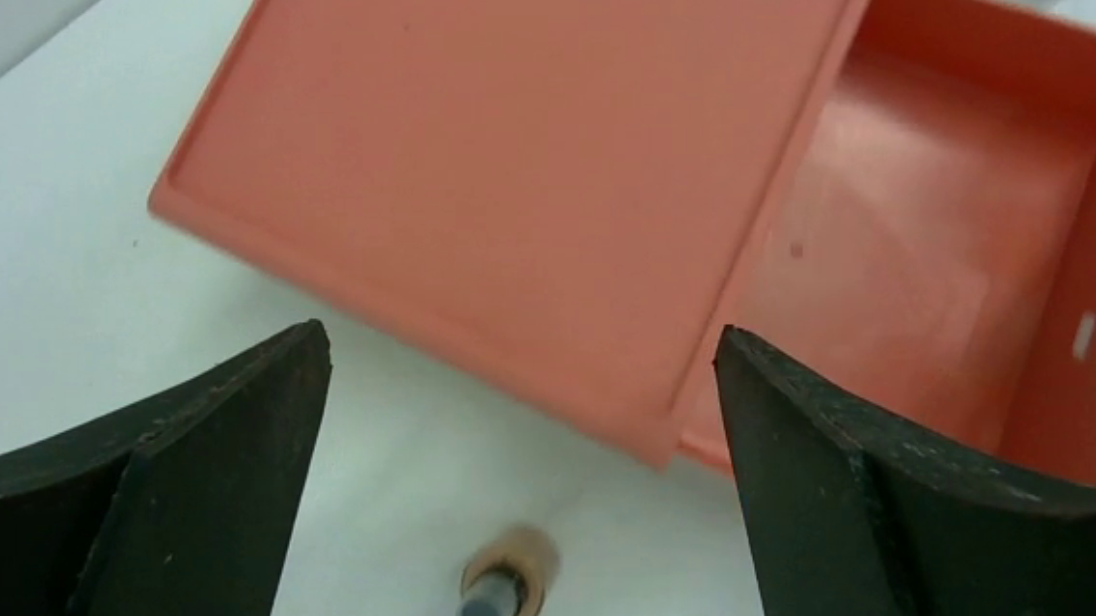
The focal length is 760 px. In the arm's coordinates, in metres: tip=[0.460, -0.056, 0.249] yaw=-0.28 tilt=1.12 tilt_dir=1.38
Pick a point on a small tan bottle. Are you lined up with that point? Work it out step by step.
Small tan bottle: at (506, 584)
Going straight down, the gripper lands at: (587, 376)
Offset right in the image ≈ -0.041 m
Offset up in the image ≈ -0.073 m
Image right, in the arm's axes = (cos(yaw), sin(yaw)) = (cos(-0.28), sin(-0.28)) = (0.961, -0.276)
Image up, in the arm's axes = (-sin(yaw), cos(yaw)) = (0.276, 0.961)
Move = offset right · image right + offset up · image up = -0.041 · (0.961, -0.276) + (-0.073) · (0.276, 0.961) = (-0.060, -0.059) m
Goal = tip + move = (0.460, -0.056) + (-0.060, -0.059) = (0.400, -0.115) m
Distance to move = √((-0.060)² + (-0.059)²) = 0.084 m
Lined up (within 0.02 m)? 0.084 ≥ 0.02, so no
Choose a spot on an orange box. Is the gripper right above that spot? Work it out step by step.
Orange box: at (512, 153)
Going straight down, the gripper lands at: (587, 376)
Offset right in the image ≈ -0.023 m
Offset up in the image ≈ 0.075 m
Image right, in the arm's axes = (cos(yaw), sin(yaw)) = (cos(-0.28), sin(-0.28)) = (0.961, -0.276)
Image up, in the arm's axes = (-sin(yaw), cos(yaw)) = (0.276, 0.961)
Move = offset right · image right + offset up · image up = -0.023 · (0.961, -0.276) + 0.075 · (0.276, 0.961) = (-0.001, 0.078) m
Goal = tip + move = (0.460, -0.056) + (-0.001, 0.078) = (0.459, 0.022) m
Distance to move = √((-0.001)² + 0.078²) = 0.078 m
Lined up (within 0.02 m)? 0.078 ≥ 0.02, so no
